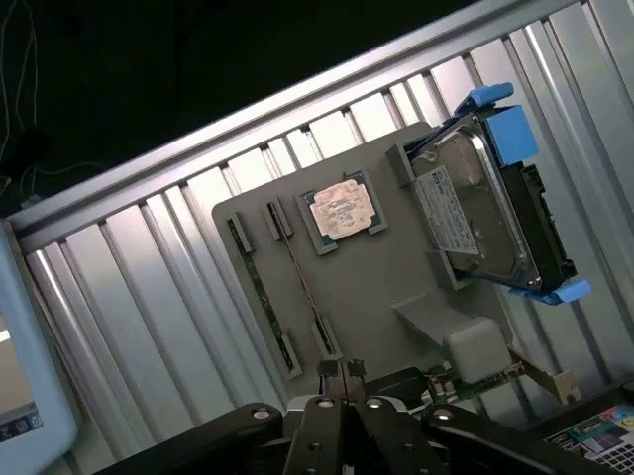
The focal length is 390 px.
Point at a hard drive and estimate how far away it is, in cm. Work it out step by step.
Pixel: (485, 208)
Edges: (452, 124), (516, 287)
Span in the image = sqrt((516 - 452)^2 + (287 - 124)^2) = 175 px
True span ≈ 10.1 cm
Depth = focal length * true span / span in the image = 390 * 10.1 / 175 = 22.5 cm
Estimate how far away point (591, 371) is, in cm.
35.3
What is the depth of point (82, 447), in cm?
34.6
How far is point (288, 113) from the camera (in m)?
0.345
